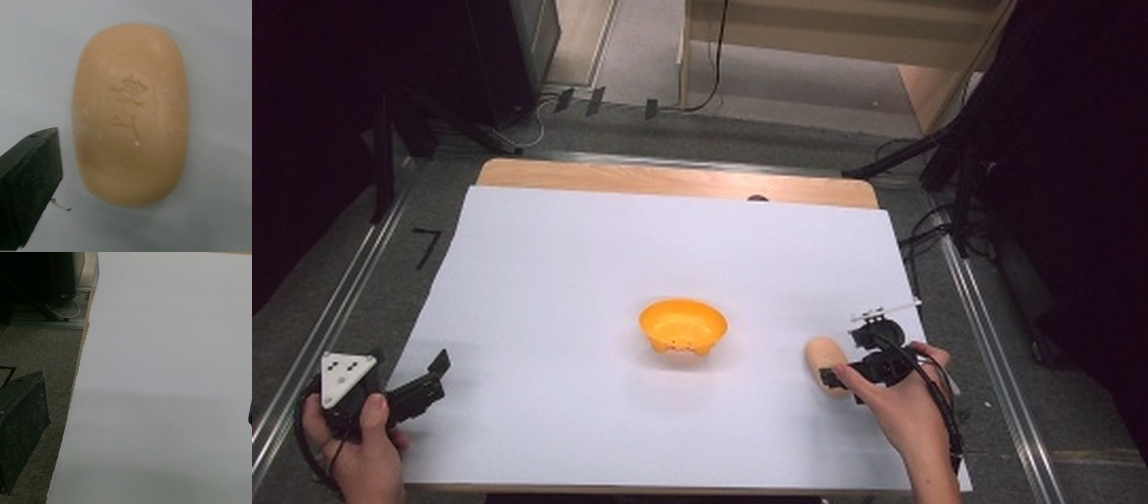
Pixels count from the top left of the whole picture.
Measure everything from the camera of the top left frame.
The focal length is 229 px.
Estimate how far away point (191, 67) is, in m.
0.128
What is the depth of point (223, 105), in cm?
12.7
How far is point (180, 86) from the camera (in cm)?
11.0
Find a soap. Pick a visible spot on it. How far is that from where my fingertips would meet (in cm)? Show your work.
Where the fingertips would meet: pixel (160, 139), depth: about 11.2 cm
Soap: pixel (130, 111), depth: about 10.4 cm
Forward = object depth - fingertip depth = 10.4 - 11.2 = -0.8 cm
Right of the fingertips: about -1.4 cm
Down from the fingertips: about -1.3 cm
Total distance = sqrt(forward^2 + right^2 + down^2) = sqrt((-0.8)^2 + (-1.4)^2 + (-1.3)^2) = 2.1 cm
